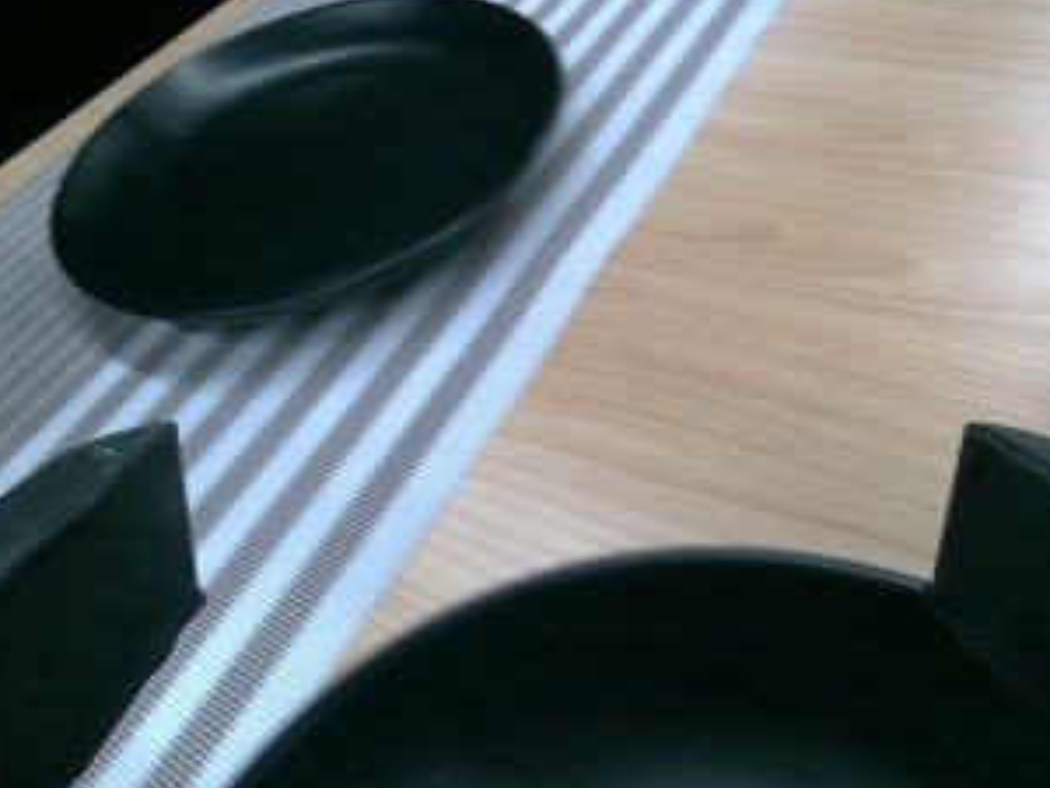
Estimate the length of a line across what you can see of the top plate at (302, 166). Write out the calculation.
Actual size ≈ 20.2 cm
Edge pixels: (56, 255), (553, 64)
Size in pixels = √((553 − 56)² + (255 − 64)²) = 532 px
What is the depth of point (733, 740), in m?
0.149
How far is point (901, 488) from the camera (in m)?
0.188
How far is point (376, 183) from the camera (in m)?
0.302
